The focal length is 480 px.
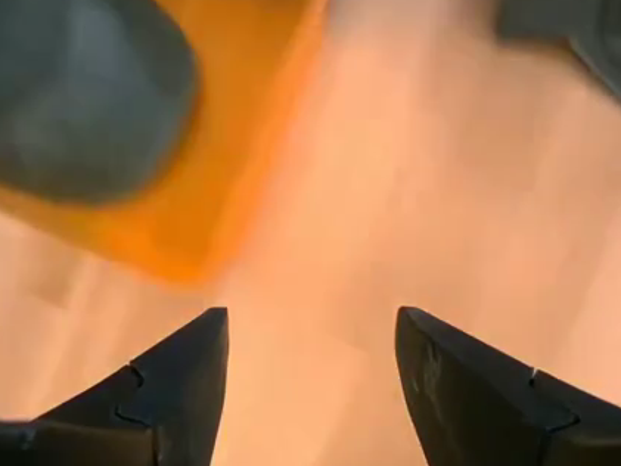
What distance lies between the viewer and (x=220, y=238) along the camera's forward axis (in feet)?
0.920

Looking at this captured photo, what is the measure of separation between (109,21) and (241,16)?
8.3 cm

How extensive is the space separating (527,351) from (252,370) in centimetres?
15.2

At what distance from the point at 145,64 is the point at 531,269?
24.1cm

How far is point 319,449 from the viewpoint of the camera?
271mm

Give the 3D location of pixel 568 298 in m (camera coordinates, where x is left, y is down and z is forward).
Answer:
(-0.138, 0.036, 0.272)

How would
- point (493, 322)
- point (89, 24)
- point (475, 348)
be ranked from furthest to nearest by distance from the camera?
point (493, 322) → point (89, 24) → point (475, 348)

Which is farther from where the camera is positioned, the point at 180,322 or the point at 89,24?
the point at 180,322

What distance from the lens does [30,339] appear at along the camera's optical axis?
0.285 metres

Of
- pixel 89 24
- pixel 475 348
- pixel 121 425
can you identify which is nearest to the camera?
pixel 121 425

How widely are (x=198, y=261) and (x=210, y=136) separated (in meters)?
0.077

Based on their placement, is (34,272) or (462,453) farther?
(34,272)

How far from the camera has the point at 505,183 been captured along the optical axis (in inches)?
10.99

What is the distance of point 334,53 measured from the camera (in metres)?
0.291

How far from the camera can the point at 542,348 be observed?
27.1cm

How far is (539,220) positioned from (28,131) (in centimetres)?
27.9

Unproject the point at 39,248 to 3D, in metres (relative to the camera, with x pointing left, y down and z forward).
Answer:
(0.175, 0.010, 0.290)

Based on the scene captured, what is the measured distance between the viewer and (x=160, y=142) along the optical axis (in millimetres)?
272

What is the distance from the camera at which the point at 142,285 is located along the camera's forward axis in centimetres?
28.4

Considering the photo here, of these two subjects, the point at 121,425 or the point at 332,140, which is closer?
the point at 121,425

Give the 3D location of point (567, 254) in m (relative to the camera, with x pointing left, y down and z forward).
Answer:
(-0.137, 0.012, 0.274)

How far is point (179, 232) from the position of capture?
28.5 cm
